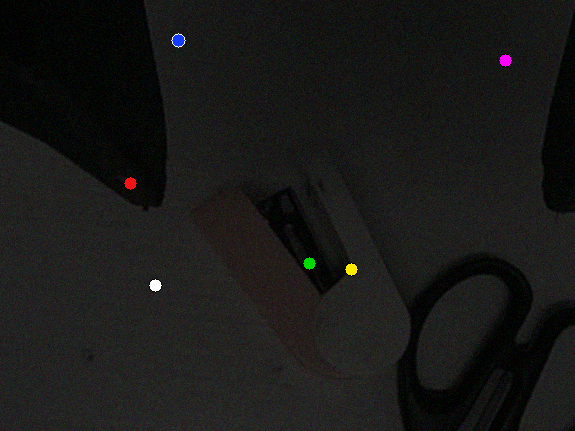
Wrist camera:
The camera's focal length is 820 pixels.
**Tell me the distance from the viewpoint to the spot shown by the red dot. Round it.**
Looking through the camera, the spot shown by the red dot is about 13 centimetres away.

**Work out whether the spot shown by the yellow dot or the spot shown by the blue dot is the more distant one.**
Comparing the spot shown by the blue dot and the spot shown by the yellow dot, the more distant object is the spot shown by the blue dot.

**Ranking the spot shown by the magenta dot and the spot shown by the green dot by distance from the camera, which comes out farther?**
For the spot shown by the magenta dot versus the spot shown by the green dot, the deeper object is the spot shown by the magenta dot.

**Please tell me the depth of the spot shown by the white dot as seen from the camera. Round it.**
The depth at the spot shown by the white dot is 24 centimetres.

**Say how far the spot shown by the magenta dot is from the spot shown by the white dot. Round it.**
Straight-line distance, the spot shown by the magenta dot to the spot shown by the white dot: 13 centimetres.

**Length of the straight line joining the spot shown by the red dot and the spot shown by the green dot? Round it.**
The straight-line distance between the spot shown by the red dot and the spot shown by the green dot is 10 centimetres.

